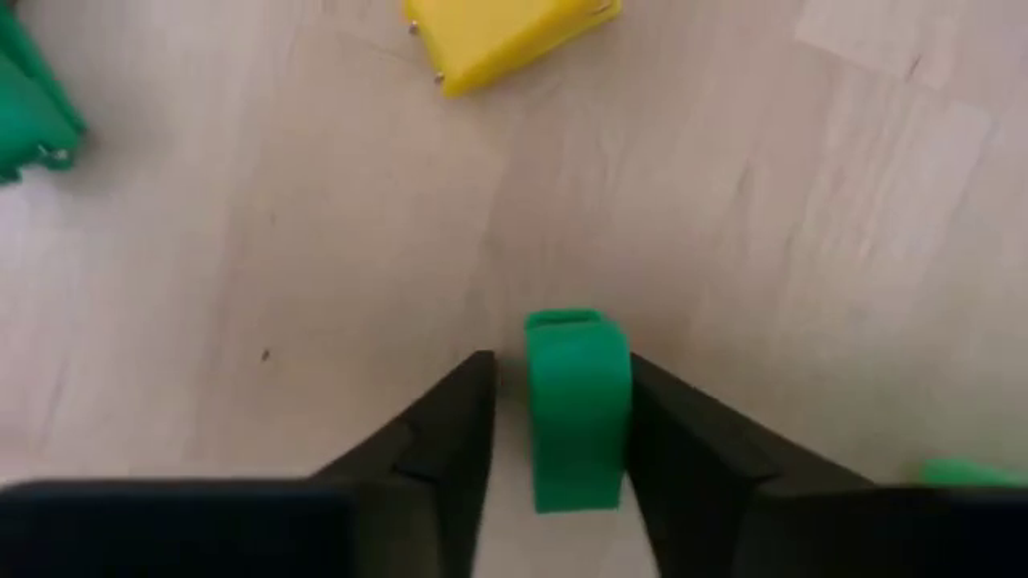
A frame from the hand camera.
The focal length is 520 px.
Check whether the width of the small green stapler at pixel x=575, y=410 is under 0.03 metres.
yes

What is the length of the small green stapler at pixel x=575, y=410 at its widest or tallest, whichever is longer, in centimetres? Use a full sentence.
Measured along its longest side, the small green stapler at pixel x=575, y=410 is about 3.6 centimetres.

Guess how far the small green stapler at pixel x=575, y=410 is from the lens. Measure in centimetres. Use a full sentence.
Seen from the camera, the small green stapler at pixel x=575, y=410 lies at a depth of 8.4 centimetres.

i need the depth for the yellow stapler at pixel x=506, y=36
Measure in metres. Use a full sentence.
The camera is separated from the yellow stapler at pixel x=506, y=36 by 0.086 metres.

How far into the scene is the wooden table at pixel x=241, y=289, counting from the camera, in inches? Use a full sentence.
The wooden table at pixel x=241, y=289 has a depth from the camera of 3.9 inches.

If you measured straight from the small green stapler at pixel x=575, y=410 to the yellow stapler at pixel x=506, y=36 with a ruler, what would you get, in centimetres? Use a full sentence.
The small green stapler at pixel x=575, y=410 and the yellow stapler at pixel x=506, y=36 are 6.3 centimetres apart.

